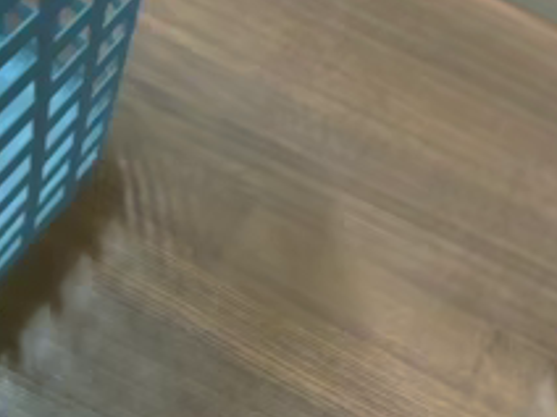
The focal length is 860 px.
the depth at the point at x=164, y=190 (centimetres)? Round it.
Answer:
51
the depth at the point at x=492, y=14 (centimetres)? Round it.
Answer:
67
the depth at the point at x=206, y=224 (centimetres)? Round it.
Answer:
51
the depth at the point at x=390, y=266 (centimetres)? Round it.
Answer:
52
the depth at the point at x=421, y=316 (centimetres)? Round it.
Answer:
50
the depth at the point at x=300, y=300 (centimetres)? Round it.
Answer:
49
